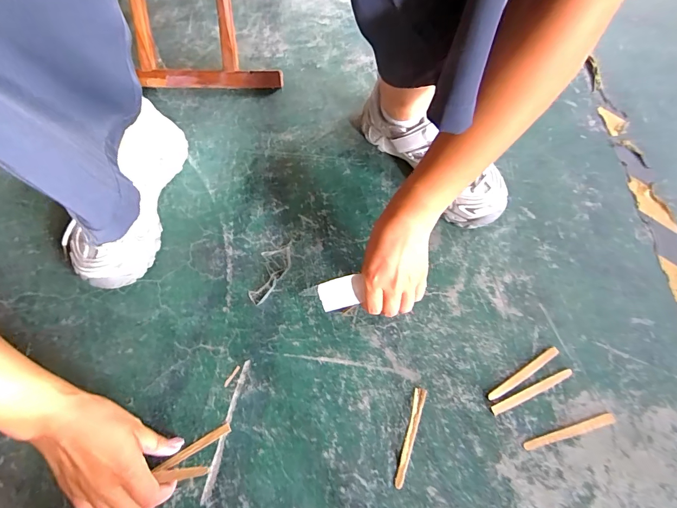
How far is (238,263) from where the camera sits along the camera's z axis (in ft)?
1.672

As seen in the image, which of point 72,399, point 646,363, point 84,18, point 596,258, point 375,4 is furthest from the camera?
point 596,258

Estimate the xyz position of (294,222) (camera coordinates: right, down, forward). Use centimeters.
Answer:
(-6.4, -4.5, 53.7)

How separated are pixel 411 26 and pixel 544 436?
448mm

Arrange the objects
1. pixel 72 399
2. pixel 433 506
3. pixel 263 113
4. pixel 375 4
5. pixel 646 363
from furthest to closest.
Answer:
pixel 263 113
pixel 646 363
pixel 433 506
pixel 72 399
pixel 375 4

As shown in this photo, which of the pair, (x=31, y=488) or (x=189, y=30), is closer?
(x=31, y=488)

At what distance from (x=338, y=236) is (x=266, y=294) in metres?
0.130

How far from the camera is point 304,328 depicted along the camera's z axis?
1.546 feet

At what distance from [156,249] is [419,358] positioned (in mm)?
381

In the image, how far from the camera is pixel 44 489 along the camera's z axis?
0.400 metres

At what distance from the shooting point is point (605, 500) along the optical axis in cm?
39.8

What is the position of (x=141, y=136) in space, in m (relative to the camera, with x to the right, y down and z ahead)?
(-0.287, -0.172, 0.537)

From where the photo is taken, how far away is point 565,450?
415 mm

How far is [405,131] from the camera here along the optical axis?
484 millimetres

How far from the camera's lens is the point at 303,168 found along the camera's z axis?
572 millimetres

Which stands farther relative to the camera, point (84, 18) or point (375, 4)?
point (375, 4)

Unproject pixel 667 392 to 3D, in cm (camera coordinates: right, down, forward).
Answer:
(39.6, 16.7, 44.2)

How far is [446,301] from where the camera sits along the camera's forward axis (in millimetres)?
485

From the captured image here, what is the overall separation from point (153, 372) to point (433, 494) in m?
0.352

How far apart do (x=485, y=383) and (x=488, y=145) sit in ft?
0.922

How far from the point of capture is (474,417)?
42.8 centimetres

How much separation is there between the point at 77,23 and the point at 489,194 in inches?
17.94

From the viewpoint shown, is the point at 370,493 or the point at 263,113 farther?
the point at 263,113
